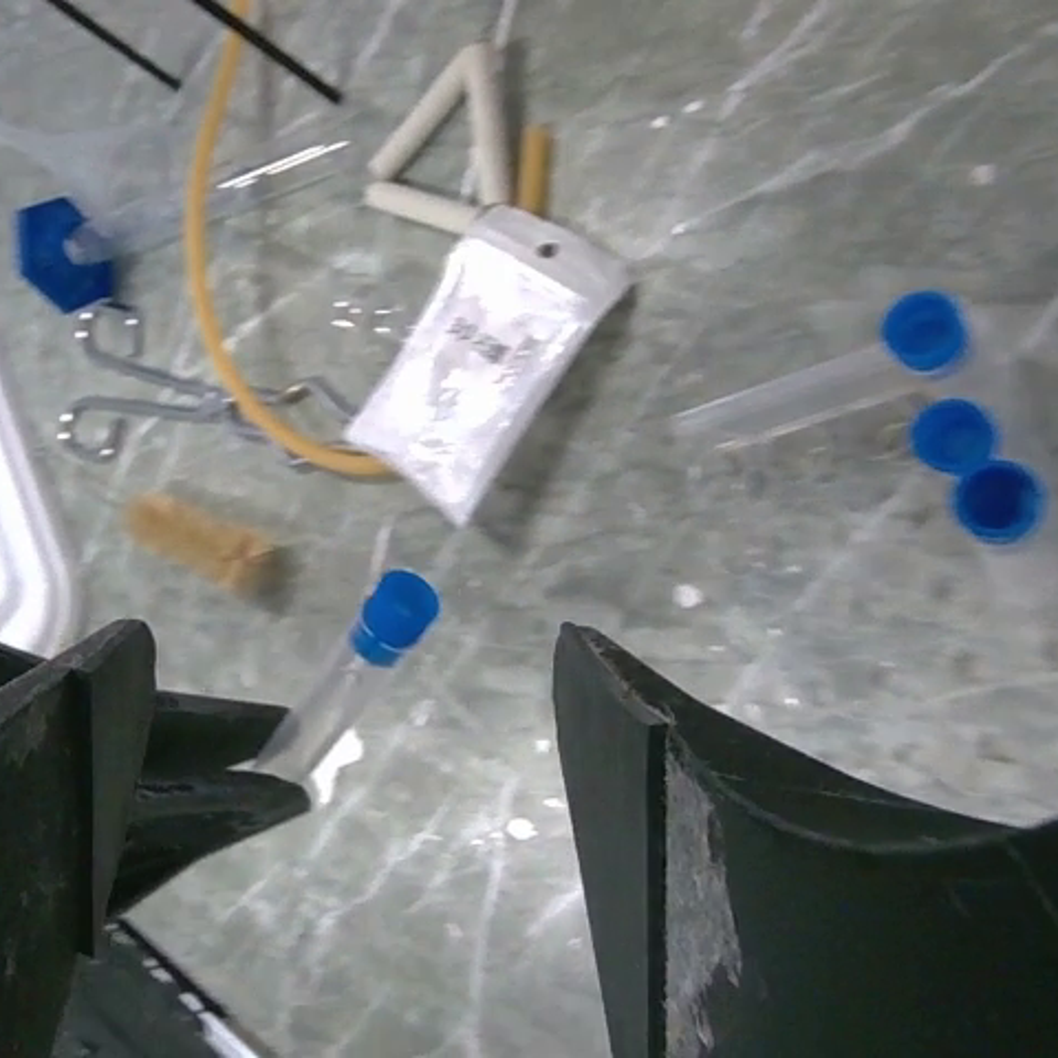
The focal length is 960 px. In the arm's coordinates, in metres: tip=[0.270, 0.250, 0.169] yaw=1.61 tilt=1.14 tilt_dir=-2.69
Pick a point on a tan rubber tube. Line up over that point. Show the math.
Tan rubber tube: pixel (329, 457)
Spot straight below the gripper: (742, 639)
Gap right in the picture ≈ -0.149 m
Gap up in the picture ≈ 0.068 m
Picture right, in the arm's axes = (cos(yaw), sin(yaw)) = (cos(1.61), sin(1.61)) = (-0.039, 0.999)
Picture up, in the arm's axes = (-sin(yaw), cos(yaw)) = (-0.999, -0.039)
Move = gap right × picture right + gap up × picture up = -0.149 × (-0.039, 0.999) + 0.068 × (-0.999, -0.039) = (-0.062, -0.152) m
Goal = tip + move = (0.270, 0.250) + (-0.062, -0.152) = (0.208, 0.098) m
Length of the move = √((-0.062)² + (-0.152)²) = 0.164 m
Lined up before the move (within 0.02 m)? 0.164 ≥ 0.02, so no
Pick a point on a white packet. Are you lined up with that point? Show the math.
White packet: pixel (532, 285)
Spot straight below the gripper: (742, 639)
Gap right in the picture ≈ -0.057 m
Gap up in the picture ≈ 0.112 m
Picture right, in the arm's axes = (cos(yaw), sin(yaw)) = (cos(1.61), sin(1.61)) = (-0.039, 0.999)
Picture up, in the arm's axes = (-sin(yaw), cos(yaw)) = (-0.999, -0.039)
Move = gap right × picture right + gap up × picture up = -0.057 × (-0.039, 0.999) + 0.112 × (-0.999, -0.039) = (-0.110, -0.061) m
Goal = tip + move = (0.270, 0.250) + (-0.110, -0.061) = (0.160, 0.189) m
Length of the move = √((-0.110)² + (-0.061)²) = 0.126 m
Lined up (within 0.02 m)? 0.126 ≥ 0.02, so no
